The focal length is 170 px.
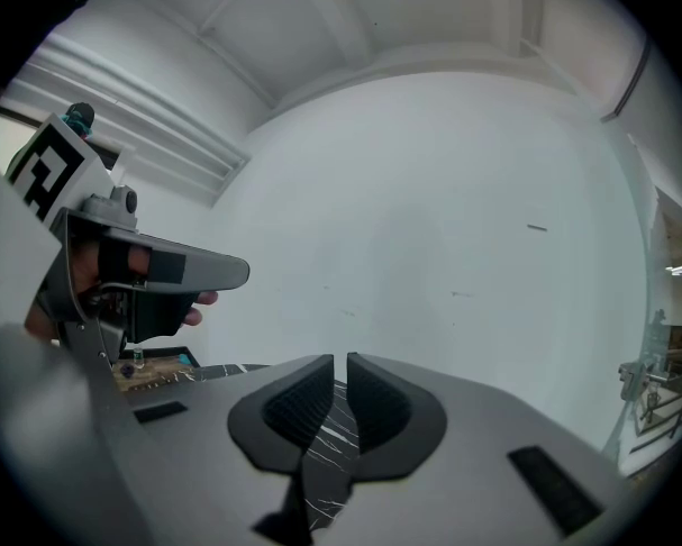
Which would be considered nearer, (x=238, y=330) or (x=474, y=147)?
(x=474, y=147)

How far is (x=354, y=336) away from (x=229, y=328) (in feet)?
2.919

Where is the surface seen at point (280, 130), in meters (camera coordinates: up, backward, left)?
(1.151, -1.089, 0.486)

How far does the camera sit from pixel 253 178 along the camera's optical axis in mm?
1118

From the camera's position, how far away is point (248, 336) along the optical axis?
0.895 metres

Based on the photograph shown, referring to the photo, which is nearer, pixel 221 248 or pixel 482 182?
pixel 482 182

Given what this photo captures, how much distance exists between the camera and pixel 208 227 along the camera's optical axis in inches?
53.70

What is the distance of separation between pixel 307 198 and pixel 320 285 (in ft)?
1.525

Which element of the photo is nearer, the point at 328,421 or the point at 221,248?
the point at 328,421

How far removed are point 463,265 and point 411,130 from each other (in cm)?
66.1

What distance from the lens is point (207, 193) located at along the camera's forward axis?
134.9cm

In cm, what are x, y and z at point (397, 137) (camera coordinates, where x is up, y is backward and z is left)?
(63.8, -65.6, -26.7)

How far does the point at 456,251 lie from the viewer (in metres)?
0.514

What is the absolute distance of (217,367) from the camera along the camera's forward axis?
49.1 cm

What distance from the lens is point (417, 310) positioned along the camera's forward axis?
0.548 meters

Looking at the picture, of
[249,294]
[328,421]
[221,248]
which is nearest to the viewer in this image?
[328,421]

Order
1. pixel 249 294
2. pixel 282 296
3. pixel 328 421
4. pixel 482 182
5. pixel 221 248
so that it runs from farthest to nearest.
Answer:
pixel 221 248 > pixel 249 294 > pixel 282 296 > pixel 482 182 > pixel 328 421

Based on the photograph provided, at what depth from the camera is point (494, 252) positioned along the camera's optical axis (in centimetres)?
45.5

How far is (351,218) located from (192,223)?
63.13 inches

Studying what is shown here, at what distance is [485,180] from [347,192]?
574 millimetres

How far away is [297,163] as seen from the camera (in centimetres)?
91.4

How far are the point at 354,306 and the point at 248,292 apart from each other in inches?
26.33

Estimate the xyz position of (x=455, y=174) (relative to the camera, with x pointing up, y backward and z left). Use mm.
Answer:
(381, -534, -446)
